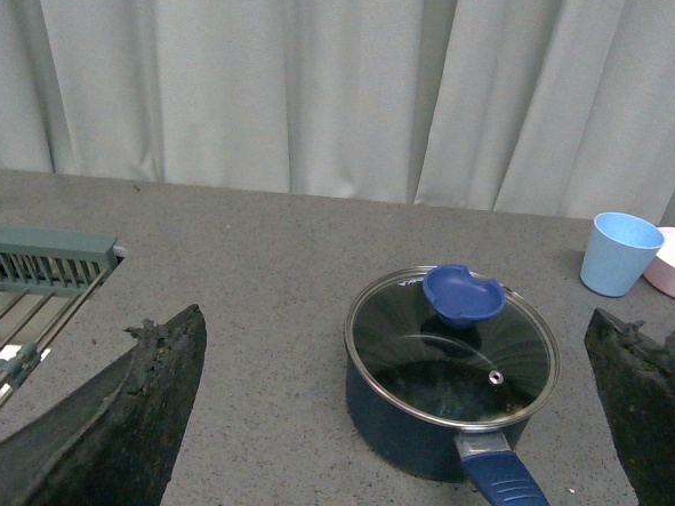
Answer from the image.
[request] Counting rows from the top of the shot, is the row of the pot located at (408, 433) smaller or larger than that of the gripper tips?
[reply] larger
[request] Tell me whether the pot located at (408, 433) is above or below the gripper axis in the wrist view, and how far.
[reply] 21.3cm down
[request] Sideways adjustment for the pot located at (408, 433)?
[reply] 3.1cm right
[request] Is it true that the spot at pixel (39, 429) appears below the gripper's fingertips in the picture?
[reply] yes
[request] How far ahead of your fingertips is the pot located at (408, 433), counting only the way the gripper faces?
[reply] 13.1cm
